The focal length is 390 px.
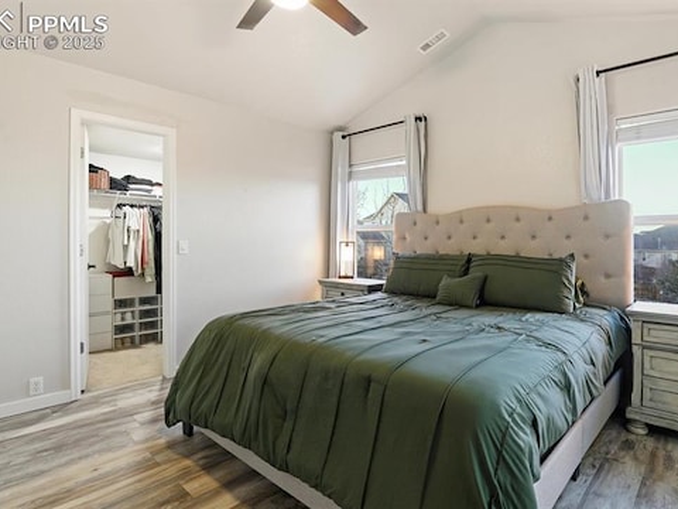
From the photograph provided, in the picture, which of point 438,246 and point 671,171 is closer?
point 671,171

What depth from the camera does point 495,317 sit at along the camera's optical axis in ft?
7.51

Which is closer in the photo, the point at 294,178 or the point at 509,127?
the point at 509,127

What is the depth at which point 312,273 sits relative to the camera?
15.6ft

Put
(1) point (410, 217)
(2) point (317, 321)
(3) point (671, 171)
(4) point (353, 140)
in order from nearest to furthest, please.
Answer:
(2) point (317, 321), (3) point (671, 171), (1) point (410, 217), (4) point (353, 140)

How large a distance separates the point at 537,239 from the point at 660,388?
4.32ft

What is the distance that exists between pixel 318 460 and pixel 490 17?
142 inches

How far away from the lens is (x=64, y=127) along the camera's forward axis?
3.15 meters

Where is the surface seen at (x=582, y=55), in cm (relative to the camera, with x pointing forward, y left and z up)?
(289, -191, 155)

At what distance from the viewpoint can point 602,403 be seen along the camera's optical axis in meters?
2.00

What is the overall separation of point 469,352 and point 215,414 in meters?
1.34

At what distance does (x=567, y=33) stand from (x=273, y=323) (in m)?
3.15

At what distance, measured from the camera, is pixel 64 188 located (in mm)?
3169

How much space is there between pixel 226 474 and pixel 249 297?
2.25m

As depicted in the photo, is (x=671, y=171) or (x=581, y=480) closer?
(x=581, y=480)

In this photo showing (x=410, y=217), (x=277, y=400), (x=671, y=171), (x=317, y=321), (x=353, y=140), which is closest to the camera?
(x=277, y=400)

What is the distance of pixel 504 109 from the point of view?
334cm

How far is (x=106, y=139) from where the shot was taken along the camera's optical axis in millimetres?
4476

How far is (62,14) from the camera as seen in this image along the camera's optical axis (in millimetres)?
2797

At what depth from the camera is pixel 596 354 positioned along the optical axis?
6.18ft

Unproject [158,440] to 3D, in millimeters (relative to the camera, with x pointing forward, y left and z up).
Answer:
(2478, 1051, -1103)

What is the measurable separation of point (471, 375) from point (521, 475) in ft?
1.05

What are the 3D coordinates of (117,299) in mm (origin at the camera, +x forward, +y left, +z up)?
(4754, 2451, -503)
